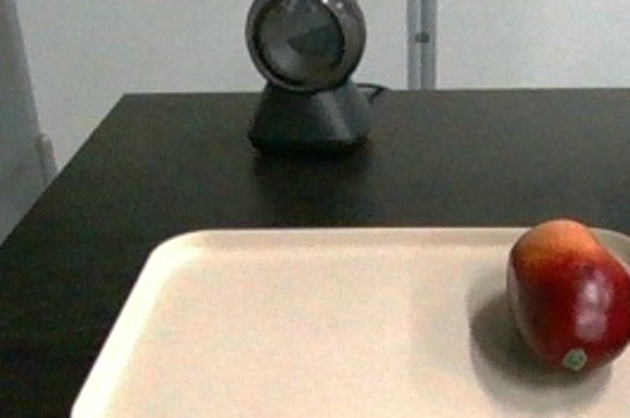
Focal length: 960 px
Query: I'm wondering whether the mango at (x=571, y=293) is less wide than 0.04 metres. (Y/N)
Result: N
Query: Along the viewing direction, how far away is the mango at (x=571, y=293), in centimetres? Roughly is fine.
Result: 46 centimetres
